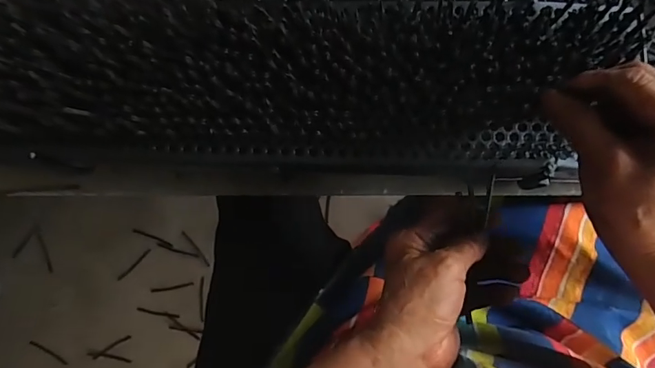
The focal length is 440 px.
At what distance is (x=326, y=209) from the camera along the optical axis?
99.0 cm

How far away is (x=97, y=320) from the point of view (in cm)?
112.4

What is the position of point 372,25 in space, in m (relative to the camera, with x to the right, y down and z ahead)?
(0.036, -0.125, 0.336)

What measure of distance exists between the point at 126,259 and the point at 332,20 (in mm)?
919

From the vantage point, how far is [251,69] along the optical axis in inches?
13.47

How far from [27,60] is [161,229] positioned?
2.305ft

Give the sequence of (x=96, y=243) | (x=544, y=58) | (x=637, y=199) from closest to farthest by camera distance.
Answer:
(x=637, y=199) → (x=544, y=58) → (x=96, y=243)

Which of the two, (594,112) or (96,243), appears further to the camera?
(96,243)

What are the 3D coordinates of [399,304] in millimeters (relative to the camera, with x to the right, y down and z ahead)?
(46, 76, 278)

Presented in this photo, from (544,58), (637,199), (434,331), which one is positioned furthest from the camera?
(544,58)

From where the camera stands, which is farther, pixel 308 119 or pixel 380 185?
pixel 380 185

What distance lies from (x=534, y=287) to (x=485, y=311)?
0.217 feet

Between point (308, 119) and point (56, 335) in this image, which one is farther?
point (56, 335)

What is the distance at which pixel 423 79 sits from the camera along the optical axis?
329 millimetres

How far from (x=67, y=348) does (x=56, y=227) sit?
324 mm

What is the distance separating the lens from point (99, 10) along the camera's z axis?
0.359 m

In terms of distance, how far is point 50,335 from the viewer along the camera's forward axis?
114.8 cm

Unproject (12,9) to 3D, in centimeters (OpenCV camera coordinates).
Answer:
(-25.9, -14.4, 36.4)

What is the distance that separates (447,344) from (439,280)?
0.043 m

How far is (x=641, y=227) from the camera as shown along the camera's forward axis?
0.790 feet

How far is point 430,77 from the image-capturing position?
32.9 centimetres

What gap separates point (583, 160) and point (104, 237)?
105.1 cm

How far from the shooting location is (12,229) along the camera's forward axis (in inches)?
41.50
